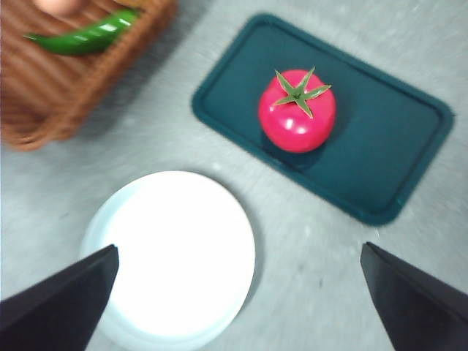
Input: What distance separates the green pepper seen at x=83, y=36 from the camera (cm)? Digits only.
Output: 39.6
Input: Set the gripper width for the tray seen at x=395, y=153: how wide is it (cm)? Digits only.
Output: 16.3
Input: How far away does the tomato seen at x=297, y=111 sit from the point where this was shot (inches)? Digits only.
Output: 12.4
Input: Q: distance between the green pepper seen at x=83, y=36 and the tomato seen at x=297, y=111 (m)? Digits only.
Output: 0.276
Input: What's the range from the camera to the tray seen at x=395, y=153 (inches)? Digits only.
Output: 14.2
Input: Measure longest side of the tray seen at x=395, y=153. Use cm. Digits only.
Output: 26.9
